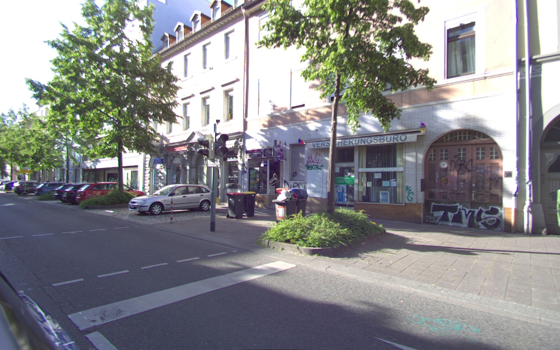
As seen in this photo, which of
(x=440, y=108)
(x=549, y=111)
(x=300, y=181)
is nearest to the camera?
(x=549, y=111)

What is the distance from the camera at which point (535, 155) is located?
9.01 metres

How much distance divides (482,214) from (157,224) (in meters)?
11.6

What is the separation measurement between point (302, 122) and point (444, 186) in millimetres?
7055

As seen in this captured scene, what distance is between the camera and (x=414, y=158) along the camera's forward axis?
11271mm

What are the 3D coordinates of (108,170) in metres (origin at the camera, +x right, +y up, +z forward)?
(-19.77, 0.40, 34.45)

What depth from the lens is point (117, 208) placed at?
16776 millimetres

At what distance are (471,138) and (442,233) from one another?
363 cm

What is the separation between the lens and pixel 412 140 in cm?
1106

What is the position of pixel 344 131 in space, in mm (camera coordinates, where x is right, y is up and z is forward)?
(3143, 1872, 13281)

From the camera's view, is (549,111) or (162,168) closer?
(549,111)

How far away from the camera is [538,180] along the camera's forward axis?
8.94m

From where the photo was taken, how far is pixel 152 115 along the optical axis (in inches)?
613

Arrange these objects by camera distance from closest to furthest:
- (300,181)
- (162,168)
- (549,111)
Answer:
1. (549,111)
2. (300,181)
3. (162,168)

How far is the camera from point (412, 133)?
11.1 metres

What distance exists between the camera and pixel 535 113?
9.05 m

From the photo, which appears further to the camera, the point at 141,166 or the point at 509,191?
the point at 141,166

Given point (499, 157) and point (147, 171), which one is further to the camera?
point (147, 171)

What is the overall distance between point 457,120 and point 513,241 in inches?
172

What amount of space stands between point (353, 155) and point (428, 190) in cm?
516

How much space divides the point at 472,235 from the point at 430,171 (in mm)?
3006

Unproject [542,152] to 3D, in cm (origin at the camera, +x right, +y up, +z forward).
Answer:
(819, 63, 894)

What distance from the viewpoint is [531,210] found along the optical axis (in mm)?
8881
